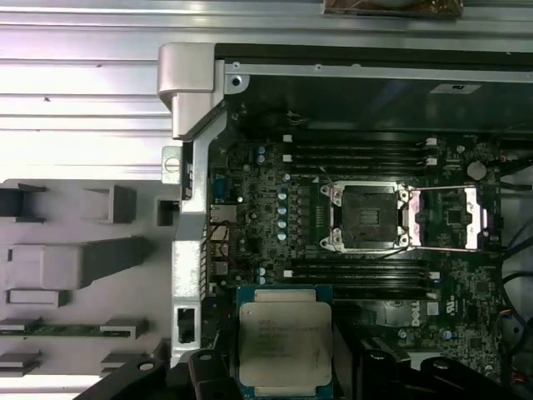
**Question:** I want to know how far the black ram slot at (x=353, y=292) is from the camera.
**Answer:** 34.2 centimetres.

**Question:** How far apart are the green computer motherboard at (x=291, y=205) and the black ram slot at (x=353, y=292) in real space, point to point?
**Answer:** 11.1 centimetres.

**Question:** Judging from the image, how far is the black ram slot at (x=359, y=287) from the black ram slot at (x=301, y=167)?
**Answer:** 13.8 centimetres.

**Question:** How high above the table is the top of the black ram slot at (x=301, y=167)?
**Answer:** 2.1 centimetres.

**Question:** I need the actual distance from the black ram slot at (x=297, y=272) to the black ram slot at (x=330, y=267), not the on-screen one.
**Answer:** 3.5 centimetres.

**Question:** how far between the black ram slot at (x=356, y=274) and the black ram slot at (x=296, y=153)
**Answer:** 14.0 centimetres.

